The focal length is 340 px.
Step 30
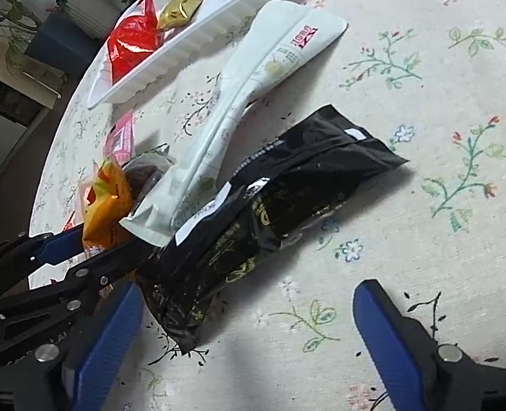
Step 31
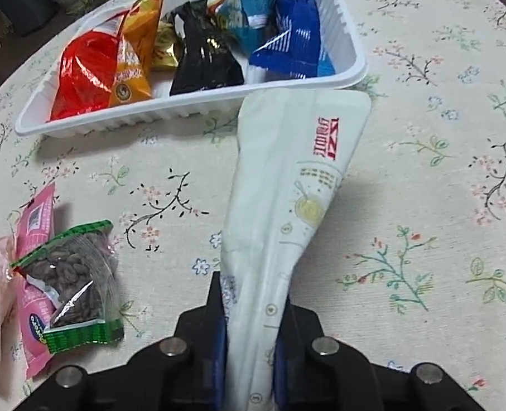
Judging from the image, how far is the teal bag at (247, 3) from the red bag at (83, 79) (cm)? 14.5 centimetres
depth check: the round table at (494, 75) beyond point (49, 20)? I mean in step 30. no
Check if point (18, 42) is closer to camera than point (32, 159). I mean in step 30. yes
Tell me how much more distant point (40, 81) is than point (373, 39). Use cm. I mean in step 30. 231.4 centimetres
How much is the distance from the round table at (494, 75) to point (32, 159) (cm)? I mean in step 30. 311.3 centimetres
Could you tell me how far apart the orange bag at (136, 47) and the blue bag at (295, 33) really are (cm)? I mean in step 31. 11.8 centimetres
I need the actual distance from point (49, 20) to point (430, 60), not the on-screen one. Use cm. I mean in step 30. 261.4 centimetres
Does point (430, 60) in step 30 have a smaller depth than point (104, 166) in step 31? yes
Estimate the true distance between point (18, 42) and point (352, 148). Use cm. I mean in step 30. 297.3 centimetres
